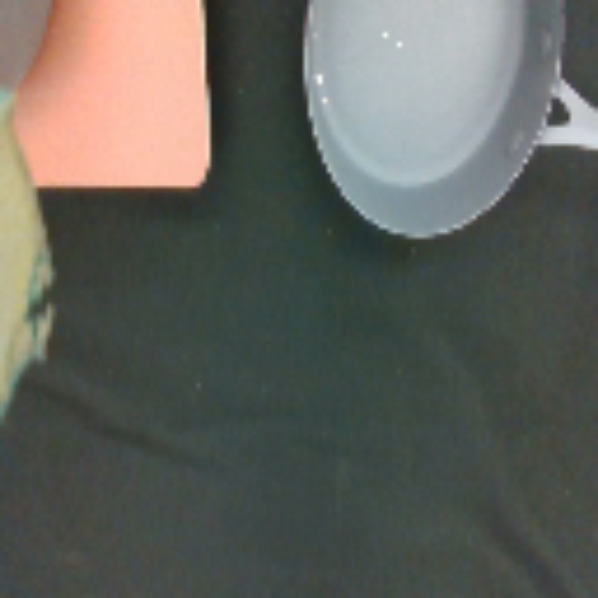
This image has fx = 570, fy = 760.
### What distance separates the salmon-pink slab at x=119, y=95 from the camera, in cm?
26.1 cm, roughly.

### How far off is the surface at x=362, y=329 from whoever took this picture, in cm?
Roughly 33.4 cm from the viewpoint.

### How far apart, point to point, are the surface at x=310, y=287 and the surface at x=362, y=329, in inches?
approx 1.4 in

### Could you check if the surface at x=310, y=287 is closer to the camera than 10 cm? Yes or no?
no

